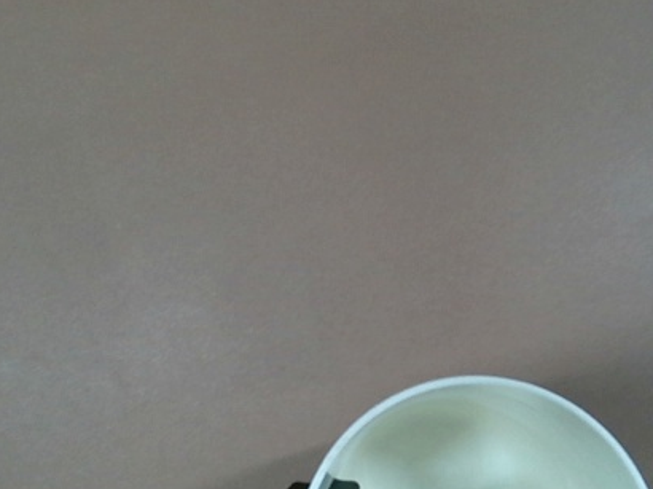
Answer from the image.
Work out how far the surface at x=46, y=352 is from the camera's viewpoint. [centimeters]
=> Looks like 27.5 centimeters.
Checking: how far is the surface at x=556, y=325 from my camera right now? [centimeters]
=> It's 25.8 centimeters away.
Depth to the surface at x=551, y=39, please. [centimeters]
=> About 28.5 centimeters.
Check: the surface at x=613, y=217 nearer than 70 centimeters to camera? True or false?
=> true
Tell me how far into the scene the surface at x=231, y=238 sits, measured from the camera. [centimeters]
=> 27.9 centimeters or so.
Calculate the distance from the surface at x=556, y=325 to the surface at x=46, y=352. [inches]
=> Looks like 8.8 inches.
